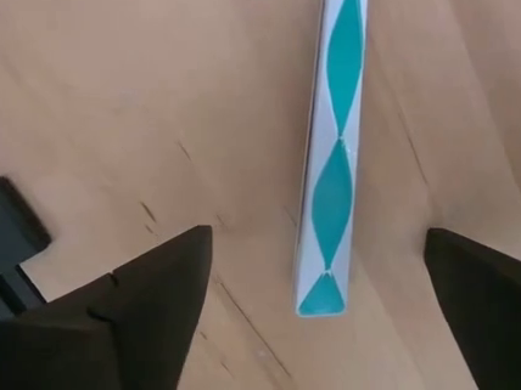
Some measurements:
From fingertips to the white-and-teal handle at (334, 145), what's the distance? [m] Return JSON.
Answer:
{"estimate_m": 0.031}
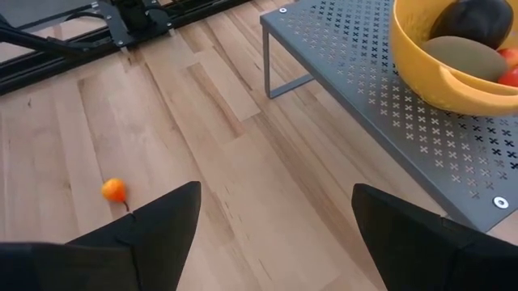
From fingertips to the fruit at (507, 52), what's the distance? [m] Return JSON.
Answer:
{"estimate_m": 0.248}
